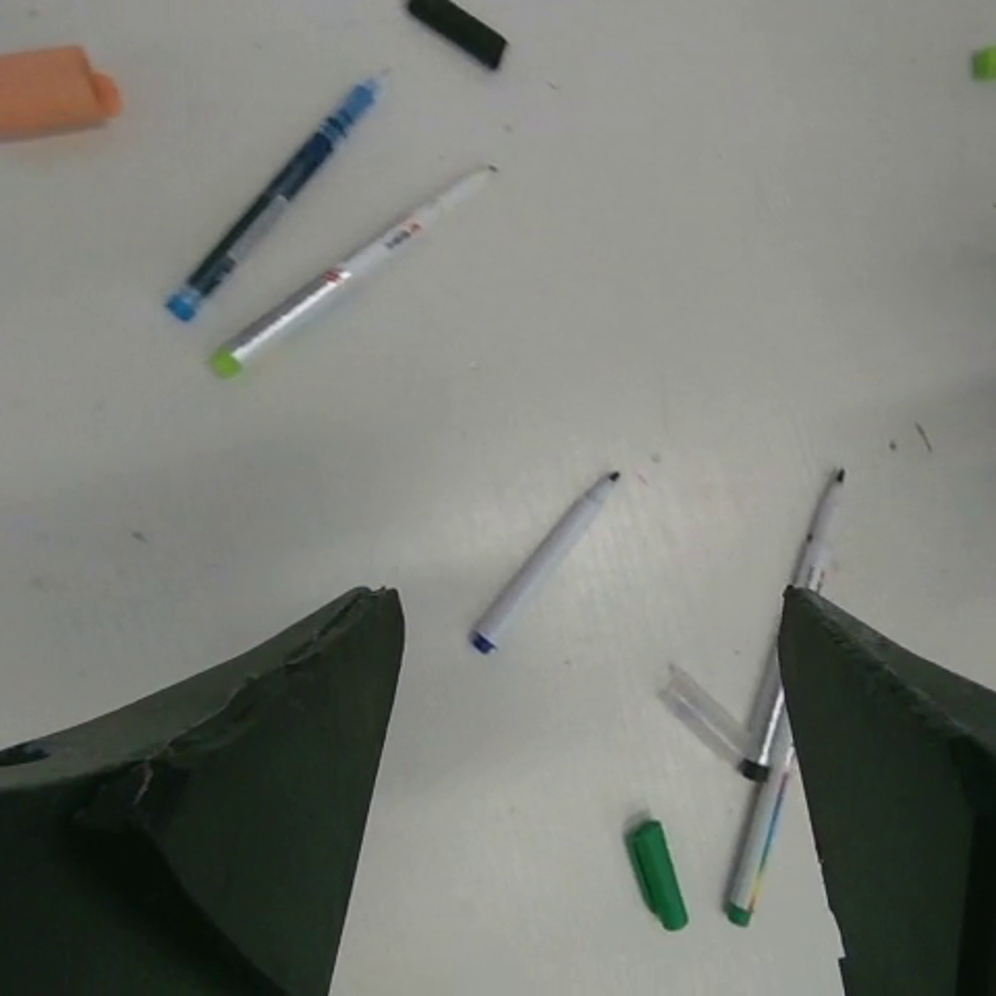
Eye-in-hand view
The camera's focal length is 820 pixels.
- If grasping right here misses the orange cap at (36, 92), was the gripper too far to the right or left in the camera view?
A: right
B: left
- A
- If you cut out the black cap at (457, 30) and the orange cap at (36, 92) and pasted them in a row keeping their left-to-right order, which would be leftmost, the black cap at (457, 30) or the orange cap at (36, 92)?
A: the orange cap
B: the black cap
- A
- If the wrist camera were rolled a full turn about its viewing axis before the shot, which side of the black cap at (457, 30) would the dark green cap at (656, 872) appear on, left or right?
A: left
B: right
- B
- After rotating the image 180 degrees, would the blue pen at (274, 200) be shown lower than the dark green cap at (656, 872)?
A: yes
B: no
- A
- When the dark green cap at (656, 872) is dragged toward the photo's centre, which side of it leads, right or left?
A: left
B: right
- A
